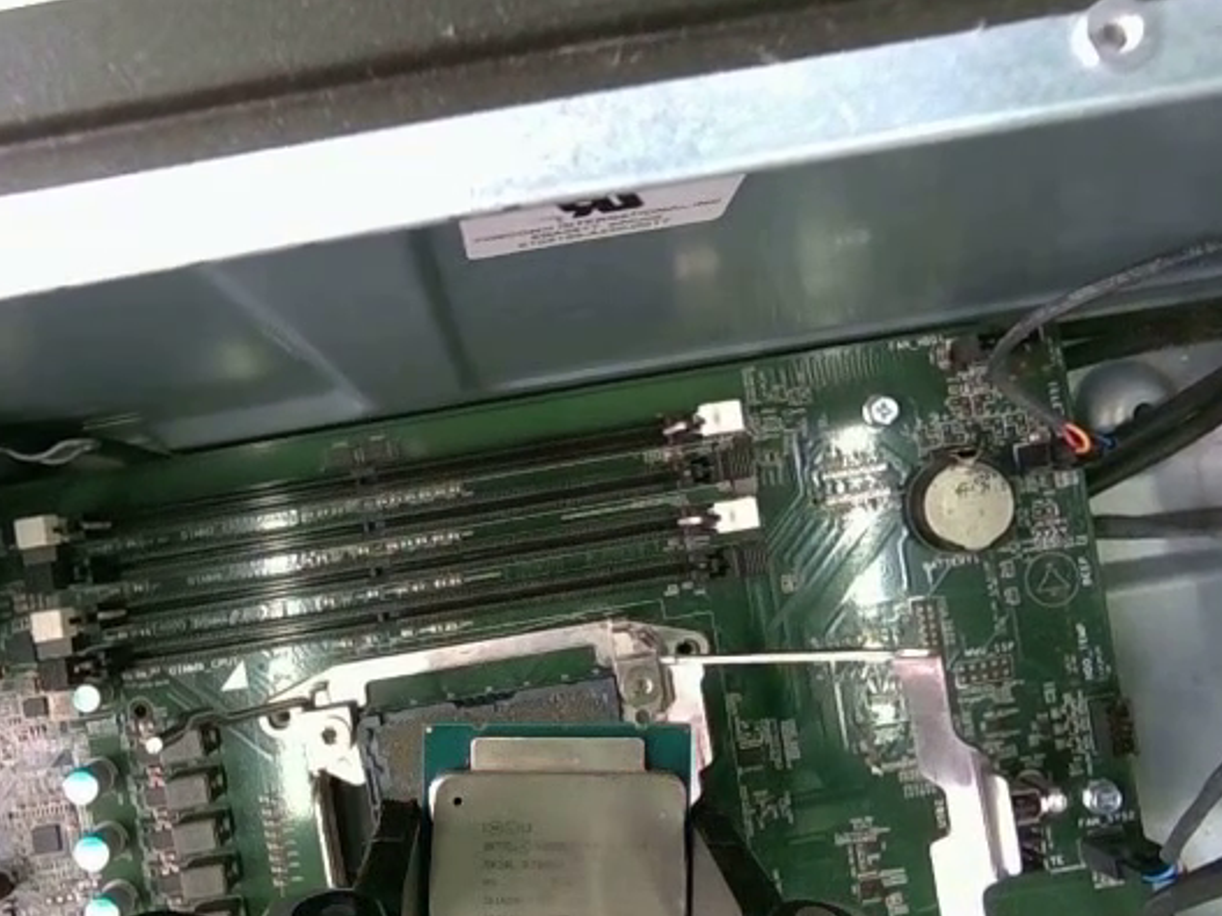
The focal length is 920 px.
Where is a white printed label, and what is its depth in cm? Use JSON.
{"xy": [682, 205], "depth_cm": 10.2}
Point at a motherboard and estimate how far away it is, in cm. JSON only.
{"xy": [42, 692], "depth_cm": 21.4}
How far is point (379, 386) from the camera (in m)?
0.179
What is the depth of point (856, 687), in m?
0.210
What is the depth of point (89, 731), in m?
0.214
